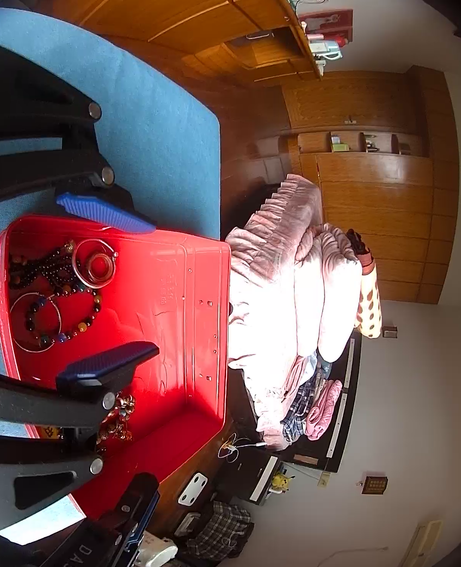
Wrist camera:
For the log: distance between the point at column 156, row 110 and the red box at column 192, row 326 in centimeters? 28.4 centimetres
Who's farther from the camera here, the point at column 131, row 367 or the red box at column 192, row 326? the red box at column 192, row 326
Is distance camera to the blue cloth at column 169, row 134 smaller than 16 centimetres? no
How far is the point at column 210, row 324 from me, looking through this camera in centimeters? 28.9 centimetres
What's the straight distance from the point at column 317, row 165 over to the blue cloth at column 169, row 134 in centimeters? 313.1 centimetres
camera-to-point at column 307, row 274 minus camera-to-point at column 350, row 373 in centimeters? -144.2 centimetres
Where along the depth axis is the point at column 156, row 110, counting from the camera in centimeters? 22.5 centimetres
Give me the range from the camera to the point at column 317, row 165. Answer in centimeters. 275.6 centimetres
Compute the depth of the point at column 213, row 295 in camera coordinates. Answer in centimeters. 28.2 centimetres
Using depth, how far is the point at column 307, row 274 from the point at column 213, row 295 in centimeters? 83.3 centimetres
